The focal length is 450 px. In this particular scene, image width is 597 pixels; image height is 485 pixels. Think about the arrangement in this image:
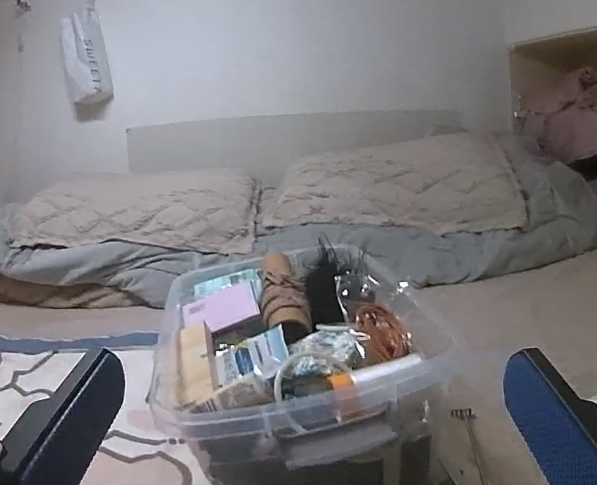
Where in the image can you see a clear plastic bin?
[314,443]

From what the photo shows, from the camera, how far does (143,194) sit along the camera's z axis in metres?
1.139

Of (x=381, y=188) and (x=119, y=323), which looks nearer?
(x=119, y=323)

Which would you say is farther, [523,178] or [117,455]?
[523,178]

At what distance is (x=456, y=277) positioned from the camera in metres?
1.002

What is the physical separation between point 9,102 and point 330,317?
1452 mm

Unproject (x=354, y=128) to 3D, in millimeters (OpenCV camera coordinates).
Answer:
(186, -382, 1468)

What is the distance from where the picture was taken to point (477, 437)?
1.602 ft

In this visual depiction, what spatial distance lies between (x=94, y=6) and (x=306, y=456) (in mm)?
1520

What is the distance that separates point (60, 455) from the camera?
7.6 centimetres

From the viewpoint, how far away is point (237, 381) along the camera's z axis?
13.63 inches

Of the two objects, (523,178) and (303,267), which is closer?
(303,267)

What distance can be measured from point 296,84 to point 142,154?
56.4cm

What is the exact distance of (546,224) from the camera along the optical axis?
1.023 metres

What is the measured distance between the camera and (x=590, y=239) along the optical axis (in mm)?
1002

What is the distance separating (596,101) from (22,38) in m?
1.920

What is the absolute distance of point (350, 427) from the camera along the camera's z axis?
0.312 m

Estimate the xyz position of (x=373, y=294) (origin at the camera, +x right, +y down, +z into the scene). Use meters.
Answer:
(0.083, 0.058, 0.494)
